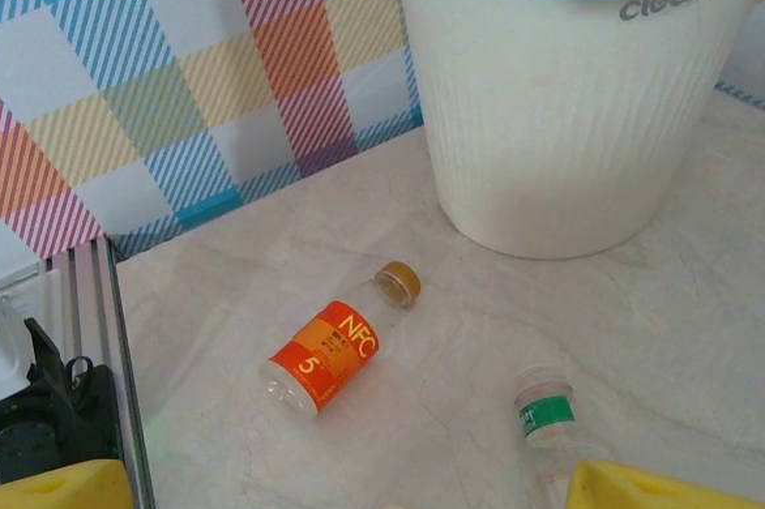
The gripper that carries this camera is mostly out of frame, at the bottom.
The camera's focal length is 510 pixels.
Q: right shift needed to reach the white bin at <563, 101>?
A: yes
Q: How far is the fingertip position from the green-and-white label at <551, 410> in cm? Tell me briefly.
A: Something like 28.4 cm.
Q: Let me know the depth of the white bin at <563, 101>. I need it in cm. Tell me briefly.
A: 33.9 cm or so.
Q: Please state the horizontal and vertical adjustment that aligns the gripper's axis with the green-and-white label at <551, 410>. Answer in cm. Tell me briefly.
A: Go 13.7 cm right and 14.5 cm down.
